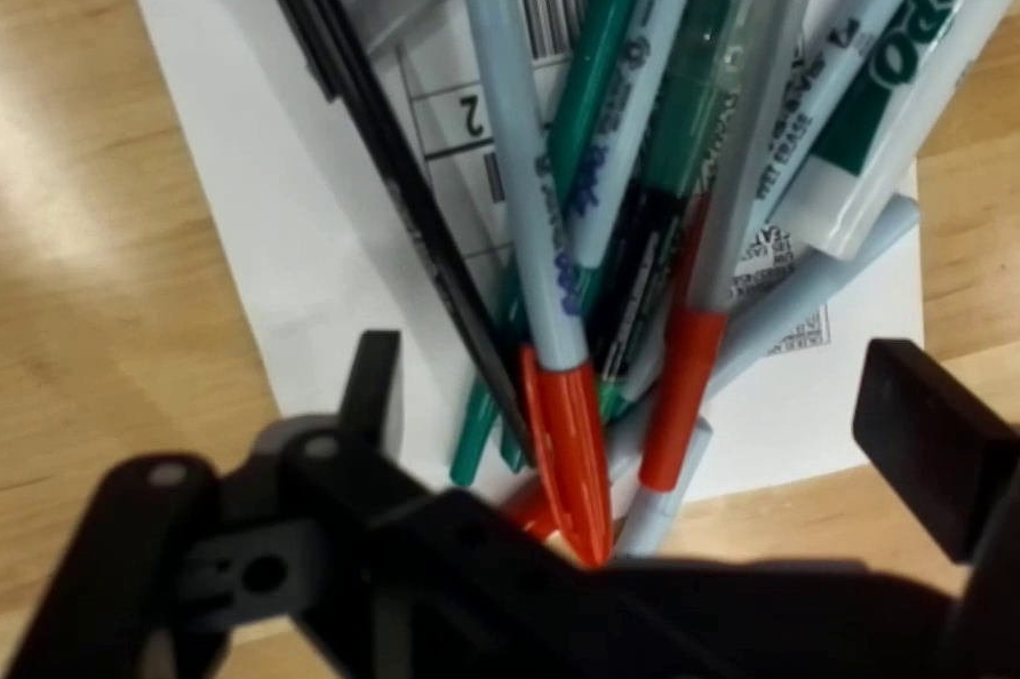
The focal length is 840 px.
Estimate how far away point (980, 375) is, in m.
0.217
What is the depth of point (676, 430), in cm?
18.3
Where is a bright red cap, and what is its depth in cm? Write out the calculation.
Pixel: (558, 391)
Opposite edges: (538, 459), (604, 449)
Span in pixels = √((604 − 538)² + (459 − 449)²) = 67 px
Actual span ≈ 1.4 cm
Depth = focal length × actual span ÷ span in pixels = 840 × 1.4 ÷ 67 = 17.6 cm
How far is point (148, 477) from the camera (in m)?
0.103
